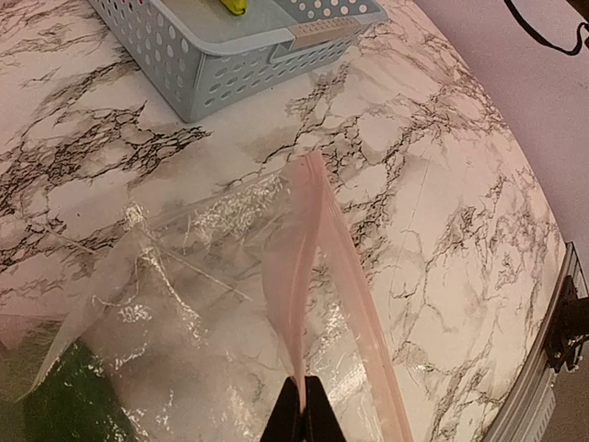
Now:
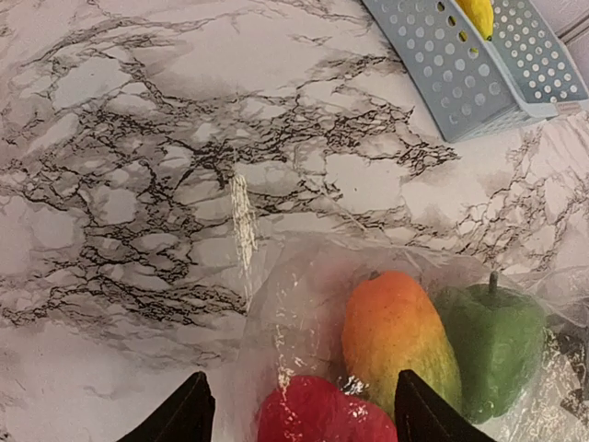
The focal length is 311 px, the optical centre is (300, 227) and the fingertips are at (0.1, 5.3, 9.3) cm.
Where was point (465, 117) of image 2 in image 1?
[182, 89]
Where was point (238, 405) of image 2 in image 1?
out of view
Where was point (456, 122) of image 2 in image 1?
[181, 98]
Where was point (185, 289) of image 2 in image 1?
out of view
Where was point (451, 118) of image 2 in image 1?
[177, 97]
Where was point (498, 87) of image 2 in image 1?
[186, 43]
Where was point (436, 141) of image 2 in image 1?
[175, 127]
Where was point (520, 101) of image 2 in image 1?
[205, 46]
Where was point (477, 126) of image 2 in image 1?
[194, 94]
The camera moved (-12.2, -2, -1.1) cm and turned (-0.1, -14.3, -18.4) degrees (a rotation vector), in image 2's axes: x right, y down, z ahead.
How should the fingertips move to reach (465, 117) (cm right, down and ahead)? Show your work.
In image 1: (182, 89)
Lens distortion: too large to triangulate
Depth ≈ 20.0 cm
Right of the camera ≈ 12.3 cm
Down from the camera ≈ -8.2 cm
Offset = (right, down, depth) - fingertips = (12.3, -8.2, 20.0) - (0.1, 5.3, 9.3) = (12.2, -13.5, 10.7) cm
Would closing now pinch that exact spot? no
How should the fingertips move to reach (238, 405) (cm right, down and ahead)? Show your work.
In image 1: out of view, so can't triangulate
Depth ≈ 15.3 cm
Right of the camera ≈ -3.5 cm
Down from the camera ≈ 10.0 cm
Offset = (right, down, depth) - fingertips = (-3.5, 10.0, 15.3) - (0.1, 5.3, 9.3) = (-3.6, 4.7, 6.0) cm
Would closing now pinch that exact spot? no
